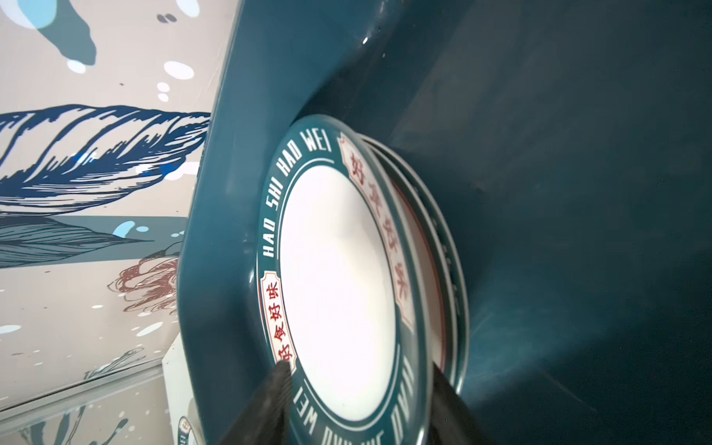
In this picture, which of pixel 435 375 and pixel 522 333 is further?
pixel 522 333

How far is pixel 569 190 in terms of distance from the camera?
99 millimetres

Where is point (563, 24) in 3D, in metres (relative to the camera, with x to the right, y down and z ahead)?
(0.076, -0.068, 0.097)

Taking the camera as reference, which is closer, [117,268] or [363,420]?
[363,420]

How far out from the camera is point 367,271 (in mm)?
133

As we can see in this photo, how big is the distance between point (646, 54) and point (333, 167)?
0.382 ft

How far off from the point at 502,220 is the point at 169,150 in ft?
0.785

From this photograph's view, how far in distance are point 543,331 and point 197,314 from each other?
0.844 feet

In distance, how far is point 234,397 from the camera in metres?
0.216

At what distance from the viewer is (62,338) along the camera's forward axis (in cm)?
39.4

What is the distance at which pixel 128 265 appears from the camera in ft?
1.025

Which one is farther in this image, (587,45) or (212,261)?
(212,261)

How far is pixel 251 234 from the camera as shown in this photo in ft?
0.788

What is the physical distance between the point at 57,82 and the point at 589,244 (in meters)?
0.268

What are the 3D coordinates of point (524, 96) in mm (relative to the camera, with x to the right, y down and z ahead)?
(68, -48, 107)

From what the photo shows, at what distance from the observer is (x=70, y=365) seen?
0.491 metres

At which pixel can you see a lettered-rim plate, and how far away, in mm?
(337, 276), 153 mm

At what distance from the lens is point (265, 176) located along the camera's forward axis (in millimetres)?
203
